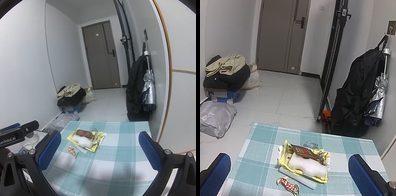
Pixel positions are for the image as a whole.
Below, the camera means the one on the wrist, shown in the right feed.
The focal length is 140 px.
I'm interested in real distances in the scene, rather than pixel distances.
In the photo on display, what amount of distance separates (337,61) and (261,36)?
5.459 ft

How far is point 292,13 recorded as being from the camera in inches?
85.86

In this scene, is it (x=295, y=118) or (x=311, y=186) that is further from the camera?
(x=295, y=118)

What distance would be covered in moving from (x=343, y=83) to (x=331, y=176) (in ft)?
3.151

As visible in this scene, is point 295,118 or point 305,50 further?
point 305,50

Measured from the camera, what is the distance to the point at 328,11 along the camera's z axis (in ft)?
6.887

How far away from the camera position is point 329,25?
220.6cm

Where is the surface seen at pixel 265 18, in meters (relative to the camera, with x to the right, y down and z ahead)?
(-0.555, -1.474, 2.233)

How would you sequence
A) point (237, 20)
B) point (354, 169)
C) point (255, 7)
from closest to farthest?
point (354, 169)
point (237, 20)
point (255, 7)

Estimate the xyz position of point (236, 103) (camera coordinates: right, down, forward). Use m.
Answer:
(-0.643, 0.043, 1.374)

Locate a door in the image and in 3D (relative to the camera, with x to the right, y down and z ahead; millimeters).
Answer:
[284, 23], at (-216, -1363, 2262)

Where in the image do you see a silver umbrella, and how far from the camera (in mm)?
(378,95), 500 mm

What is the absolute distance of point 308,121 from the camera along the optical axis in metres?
1.302

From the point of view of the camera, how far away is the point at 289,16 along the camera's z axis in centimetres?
220.6

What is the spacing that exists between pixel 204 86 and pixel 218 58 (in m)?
0.385

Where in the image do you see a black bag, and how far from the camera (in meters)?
(355, 88), 0.559 meters

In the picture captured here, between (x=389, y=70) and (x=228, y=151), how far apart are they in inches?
40.77

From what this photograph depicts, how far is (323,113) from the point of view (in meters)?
1.304

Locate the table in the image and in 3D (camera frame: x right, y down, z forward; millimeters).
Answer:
(345,188), at (126, 222, 282)

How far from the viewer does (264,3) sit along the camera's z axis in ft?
6.872

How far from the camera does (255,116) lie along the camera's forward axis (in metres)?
1.232
